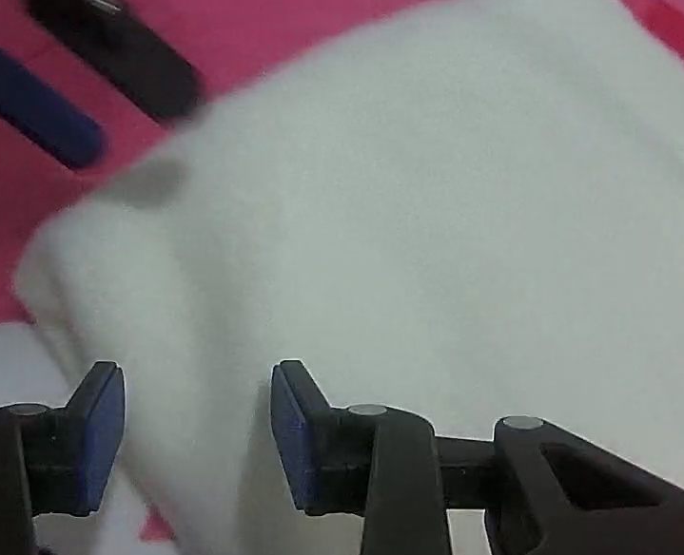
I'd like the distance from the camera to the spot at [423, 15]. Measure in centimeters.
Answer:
26.6 centimeters
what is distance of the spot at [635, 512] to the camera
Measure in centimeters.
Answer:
6.9 centimeters
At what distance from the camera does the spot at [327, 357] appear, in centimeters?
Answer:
19.0 centimeters
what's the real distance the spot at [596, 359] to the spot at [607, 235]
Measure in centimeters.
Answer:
4.4 centimeters
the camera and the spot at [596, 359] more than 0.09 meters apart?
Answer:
Yes
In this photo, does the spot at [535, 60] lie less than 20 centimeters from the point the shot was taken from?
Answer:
No
